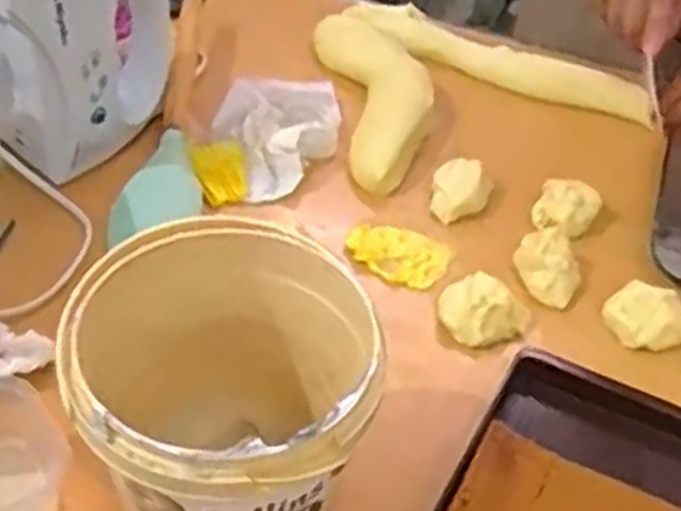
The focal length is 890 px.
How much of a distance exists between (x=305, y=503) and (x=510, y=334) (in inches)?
8.50

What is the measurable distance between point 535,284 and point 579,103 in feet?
0.775

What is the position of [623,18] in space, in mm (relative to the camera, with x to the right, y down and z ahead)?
(219, -182, 708)

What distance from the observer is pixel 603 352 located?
0.544 m

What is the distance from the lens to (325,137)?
0.643 m

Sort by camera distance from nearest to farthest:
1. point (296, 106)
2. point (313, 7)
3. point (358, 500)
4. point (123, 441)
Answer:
point (123, 441), point (358, 500), point (296, 106), point (313, 7)

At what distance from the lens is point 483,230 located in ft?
1.988

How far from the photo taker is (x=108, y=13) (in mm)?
561

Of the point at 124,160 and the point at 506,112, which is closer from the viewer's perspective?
the point at 124,160

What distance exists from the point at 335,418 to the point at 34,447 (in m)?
0.199

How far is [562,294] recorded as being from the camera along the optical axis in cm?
55.6

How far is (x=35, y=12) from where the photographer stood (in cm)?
52.0

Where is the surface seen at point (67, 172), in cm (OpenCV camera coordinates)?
(-18.5, -5.5, 60.4)

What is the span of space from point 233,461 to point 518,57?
0.519m

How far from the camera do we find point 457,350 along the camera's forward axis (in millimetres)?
540

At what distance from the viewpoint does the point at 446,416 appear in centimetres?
49.5

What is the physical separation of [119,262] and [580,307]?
308mm

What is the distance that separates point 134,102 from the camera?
2.067 ft

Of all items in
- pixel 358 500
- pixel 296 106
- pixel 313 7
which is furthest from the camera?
pixel 313 7

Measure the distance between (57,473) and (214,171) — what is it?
25.4cm

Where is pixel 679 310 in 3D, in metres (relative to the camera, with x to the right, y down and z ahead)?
(0.205, 0.034, 0.542)

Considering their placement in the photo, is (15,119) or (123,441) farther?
(15,119)

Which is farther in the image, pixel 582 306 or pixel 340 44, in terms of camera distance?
pixel 340 44
